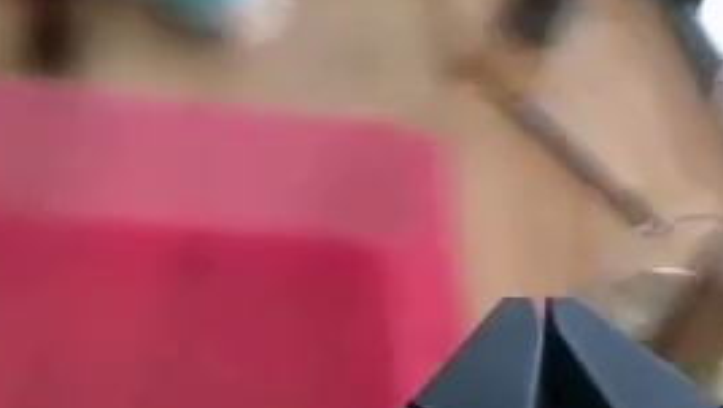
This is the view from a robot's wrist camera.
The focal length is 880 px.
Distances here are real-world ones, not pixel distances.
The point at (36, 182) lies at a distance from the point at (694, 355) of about 30.8 cm.
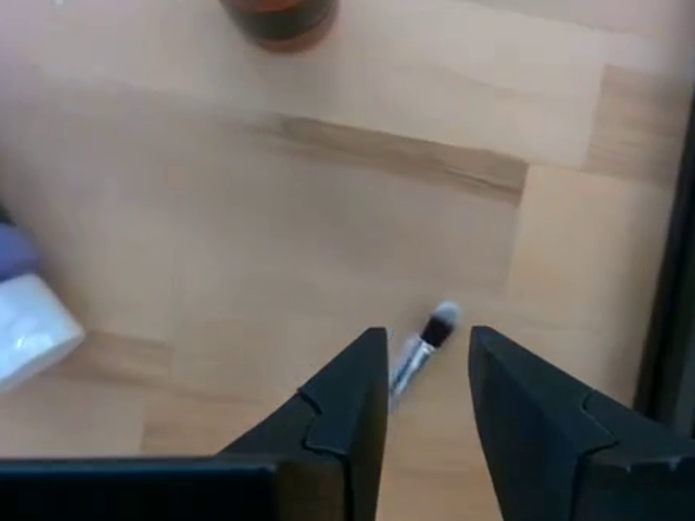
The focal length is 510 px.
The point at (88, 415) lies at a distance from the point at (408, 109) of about 13.5 cm.
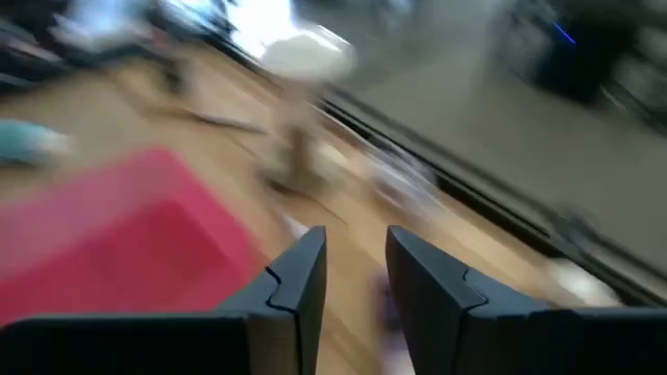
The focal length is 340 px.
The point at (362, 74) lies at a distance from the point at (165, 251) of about 221.1 cm.
